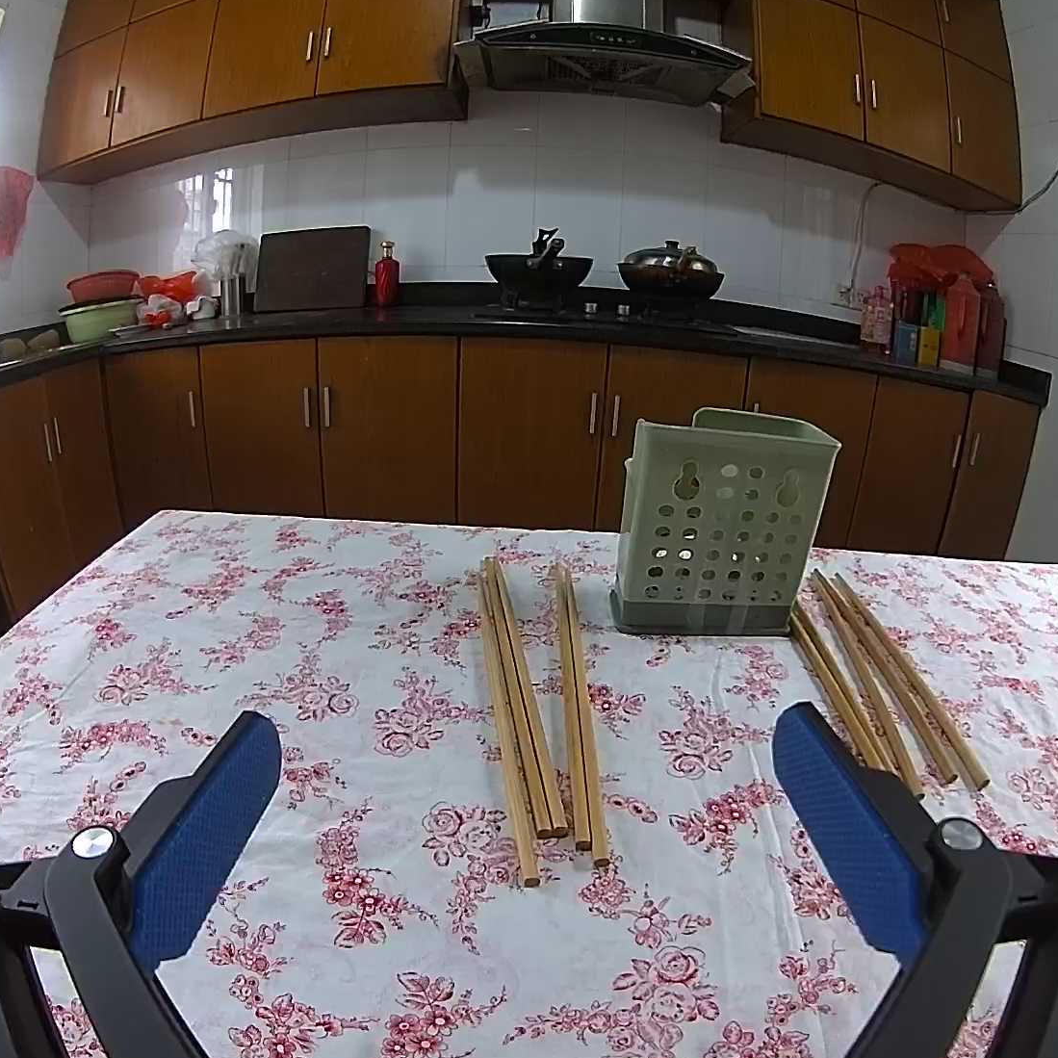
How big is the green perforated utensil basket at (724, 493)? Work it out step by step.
True span ≈ 15.3 cm
Opposite edges: (712, 634), (738, 410)
Span in pixels = sqrt((738 - 712)^2 + (634 - 410)^2) = 226 px
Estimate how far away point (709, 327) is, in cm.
153.6
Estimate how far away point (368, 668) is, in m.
0.33
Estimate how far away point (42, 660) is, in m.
0.28
